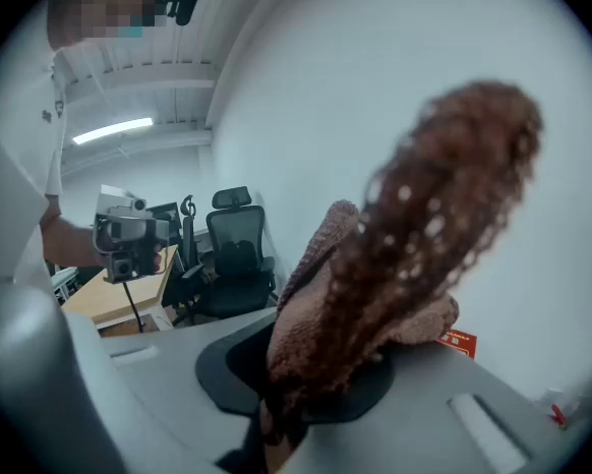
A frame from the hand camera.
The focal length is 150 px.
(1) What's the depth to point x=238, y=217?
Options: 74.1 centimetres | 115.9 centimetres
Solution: 115.9 centimetres
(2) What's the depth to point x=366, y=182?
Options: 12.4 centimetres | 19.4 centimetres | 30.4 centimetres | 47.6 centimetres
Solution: 47.6 centimetres
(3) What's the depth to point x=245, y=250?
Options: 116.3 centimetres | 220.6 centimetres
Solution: 116.3 centimetres
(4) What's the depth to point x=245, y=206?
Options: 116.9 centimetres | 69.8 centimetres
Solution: 116.9 centimetres
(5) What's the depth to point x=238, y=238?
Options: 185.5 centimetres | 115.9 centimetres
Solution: 115.9 centimetres
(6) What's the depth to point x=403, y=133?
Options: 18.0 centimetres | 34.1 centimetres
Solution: 34.1 centimetres
